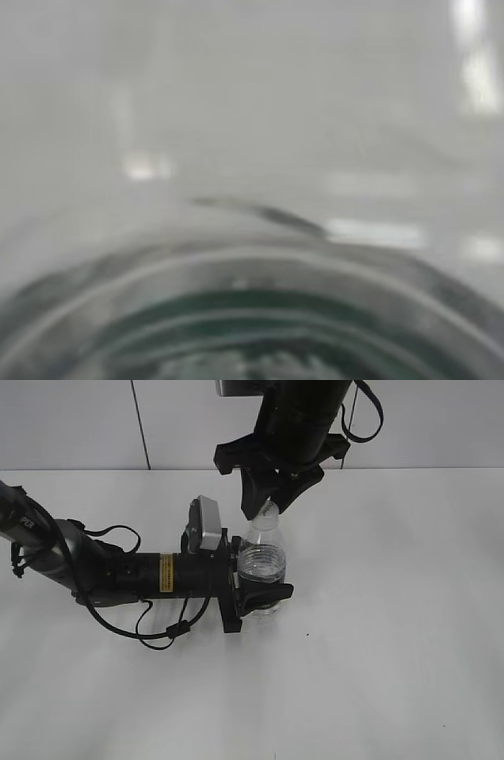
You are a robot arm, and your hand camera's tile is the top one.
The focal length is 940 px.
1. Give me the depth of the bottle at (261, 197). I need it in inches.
11.2in.
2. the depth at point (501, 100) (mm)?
344mm.
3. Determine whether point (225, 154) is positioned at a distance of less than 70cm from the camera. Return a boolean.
True
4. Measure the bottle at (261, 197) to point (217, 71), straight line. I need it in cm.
8.9cm.
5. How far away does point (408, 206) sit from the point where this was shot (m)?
0.281m.
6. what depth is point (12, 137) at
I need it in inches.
12.5in.
